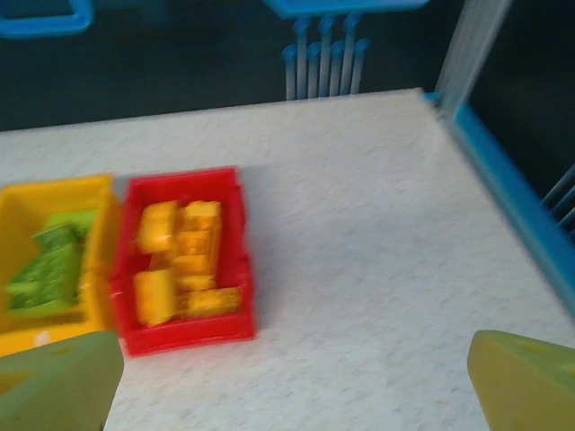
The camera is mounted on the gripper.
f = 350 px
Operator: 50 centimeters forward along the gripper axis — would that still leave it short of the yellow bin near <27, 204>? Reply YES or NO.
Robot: NO
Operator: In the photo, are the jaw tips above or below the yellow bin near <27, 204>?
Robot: below
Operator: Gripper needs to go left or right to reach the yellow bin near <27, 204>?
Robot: left
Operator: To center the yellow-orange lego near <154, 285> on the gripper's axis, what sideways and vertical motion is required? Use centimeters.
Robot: 12.6 centimeters to the left; 12.6 centimeters down
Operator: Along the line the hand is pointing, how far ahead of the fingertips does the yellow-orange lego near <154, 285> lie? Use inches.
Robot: 7.7 inches
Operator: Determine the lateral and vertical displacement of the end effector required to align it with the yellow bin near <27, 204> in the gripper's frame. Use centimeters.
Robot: 29.5 centimeters to the left; 8.5 centimeters down
